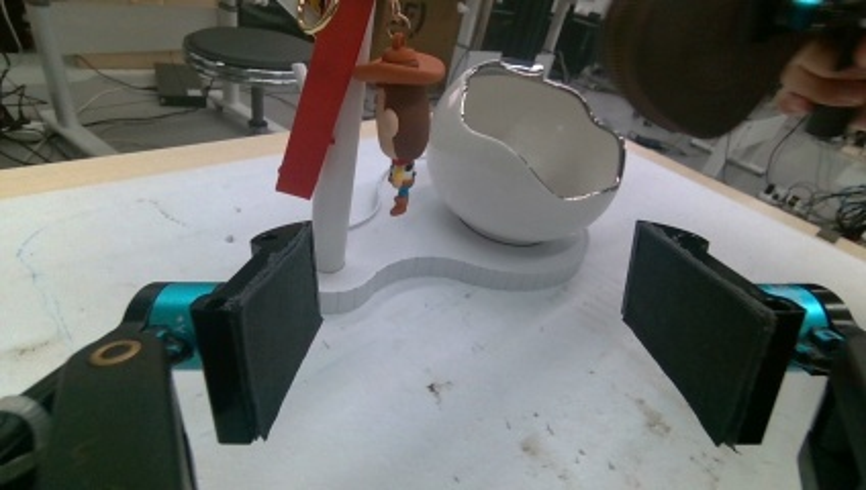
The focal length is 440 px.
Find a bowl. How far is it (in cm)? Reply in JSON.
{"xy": [521, 162], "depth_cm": 24.7}
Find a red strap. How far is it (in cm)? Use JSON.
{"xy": [321, 101], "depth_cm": 18.0}
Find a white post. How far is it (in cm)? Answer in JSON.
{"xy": [335, 205], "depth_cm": 22.5}
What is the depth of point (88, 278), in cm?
22.3
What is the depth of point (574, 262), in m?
0.316
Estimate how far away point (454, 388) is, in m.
0.216
